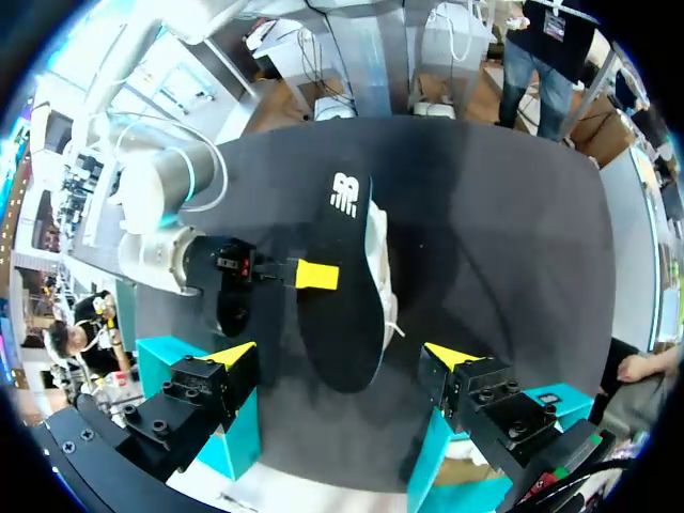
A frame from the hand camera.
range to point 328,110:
1.02 metres.
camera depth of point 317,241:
0.24 metres.
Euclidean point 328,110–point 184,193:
1.03 metres.
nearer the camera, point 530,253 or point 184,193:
Point 184,193.
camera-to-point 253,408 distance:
0.44 metres.
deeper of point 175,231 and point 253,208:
Point 253,208.
